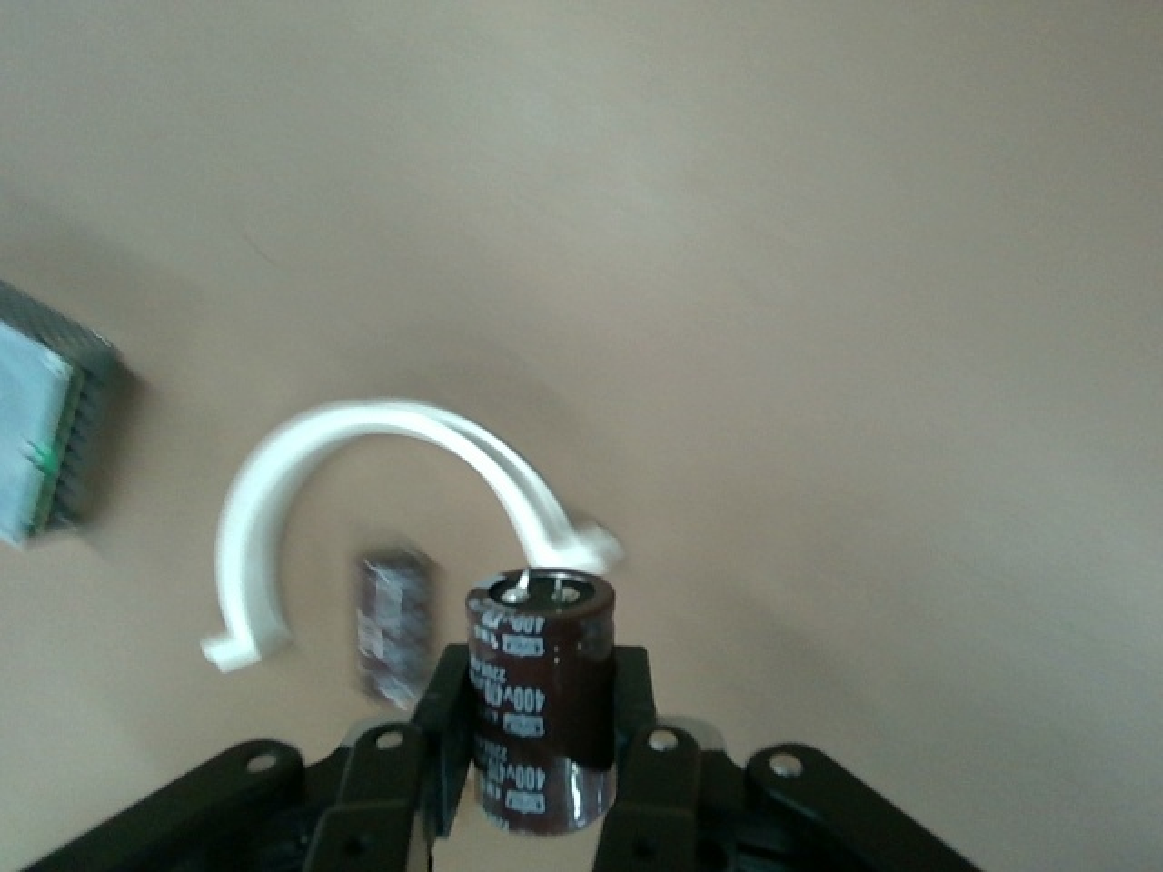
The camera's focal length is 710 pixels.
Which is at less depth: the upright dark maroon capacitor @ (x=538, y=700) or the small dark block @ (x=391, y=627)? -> upright dark maroon capacitor
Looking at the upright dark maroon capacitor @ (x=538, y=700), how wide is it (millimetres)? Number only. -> 26
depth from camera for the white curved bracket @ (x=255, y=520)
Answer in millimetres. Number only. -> 325
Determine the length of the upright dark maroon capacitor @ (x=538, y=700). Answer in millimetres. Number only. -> 51
